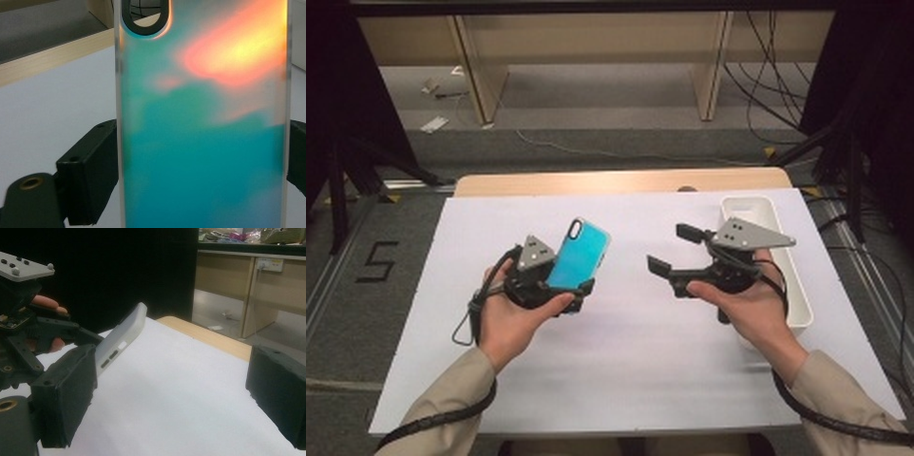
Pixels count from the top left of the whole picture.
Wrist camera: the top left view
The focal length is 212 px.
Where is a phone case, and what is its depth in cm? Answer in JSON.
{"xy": [204, 120], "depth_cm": 7.5}
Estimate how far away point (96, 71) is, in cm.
31.9
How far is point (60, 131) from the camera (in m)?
0.244
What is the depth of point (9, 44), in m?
1.541
